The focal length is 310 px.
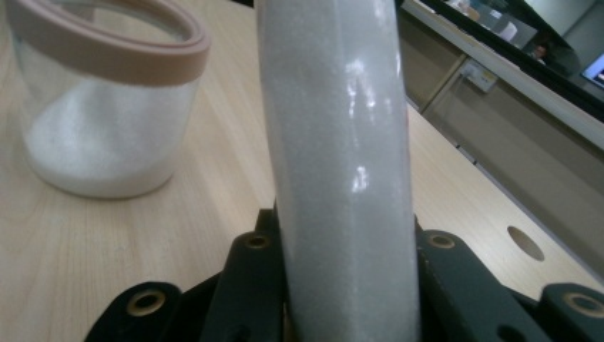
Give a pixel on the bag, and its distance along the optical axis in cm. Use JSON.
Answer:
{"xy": [342, 156], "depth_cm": 5.8}

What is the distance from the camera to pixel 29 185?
15.7 cm

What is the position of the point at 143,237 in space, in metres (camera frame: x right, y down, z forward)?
(-0.084, 0.035, 0.164)

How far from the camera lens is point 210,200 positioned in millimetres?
201

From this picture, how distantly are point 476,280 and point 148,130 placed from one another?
146mm

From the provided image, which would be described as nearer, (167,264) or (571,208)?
(167,264)

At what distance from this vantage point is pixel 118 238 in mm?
158

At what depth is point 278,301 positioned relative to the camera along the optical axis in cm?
6.1

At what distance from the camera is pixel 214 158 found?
0.229 meters

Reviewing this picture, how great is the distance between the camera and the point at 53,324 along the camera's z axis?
0.123 m

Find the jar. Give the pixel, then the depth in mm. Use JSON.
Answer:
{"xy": [107, 107], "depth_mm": 133}

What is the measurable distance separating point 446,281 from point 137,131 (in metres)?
0.143

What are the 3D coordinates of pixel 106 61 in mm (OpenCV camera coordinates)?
(-74, -41, 116)

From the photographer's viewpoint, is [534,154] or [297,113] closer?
[297,113]

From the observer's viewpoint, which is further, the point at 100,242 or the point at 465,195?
the point at 465,195

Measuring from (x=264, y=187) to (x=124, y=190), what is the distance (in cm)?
9.2

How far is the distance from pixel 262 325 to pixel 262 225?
37 mm

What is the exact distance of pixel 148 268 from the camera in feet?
0.505

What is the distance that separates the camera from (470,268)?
0.222 feet
